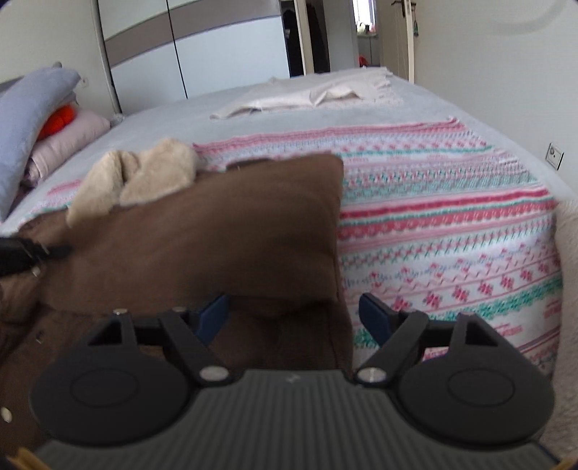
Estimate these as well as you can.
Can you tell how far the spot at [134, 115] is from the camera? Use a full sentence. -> The camera is separated from the spot at [134, 115] by 126.2 cm.
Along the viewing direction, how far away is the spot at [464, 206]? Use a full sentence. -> The spot at [464, 206] lies at roughly 26.7 cm from the camera.
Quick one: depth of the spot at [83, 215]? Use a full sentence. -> Along the camera's viewing axis, the spot at [83, 215] is 32.1 cm out.
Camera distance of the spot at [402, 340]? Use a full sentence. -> From the viewpoint of this photo, the spot at [402, 340] is 7.2 cm away.
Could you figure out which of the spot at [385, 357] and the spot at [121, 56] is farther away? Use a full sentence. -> Depth comparison of the spot at [385, 357] and the spot at [121, 56]: the farther is the spot at [121, 56].
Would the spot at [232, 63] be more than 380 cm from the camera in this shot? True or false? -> false
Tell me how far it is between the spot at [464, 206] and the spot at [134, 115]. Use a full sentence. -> The spot at [134, 115] lies at a distance from the spot at [464, 206] of about 164.5 cm.
